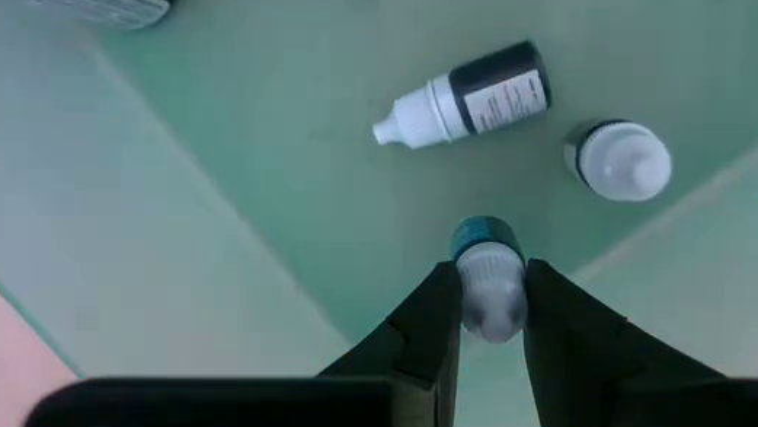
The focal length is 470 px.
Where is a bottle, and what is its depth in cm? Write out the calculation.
Position in the image: (491, 93)
Endpoints: (376, 137), (544, 72)
Apparent span = sqrt((544 - 376)^2 + (137 - 72)^2) = 180 px
Physical span ≈ 5.1 cm
Depth = focal length * physical span / apparent span = 470 * 5.1 / 180 = 13.3 cm
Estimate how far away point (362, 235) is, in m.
0.148
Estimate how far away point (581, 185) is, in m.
0.139
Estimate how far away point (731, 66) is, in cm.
13.0
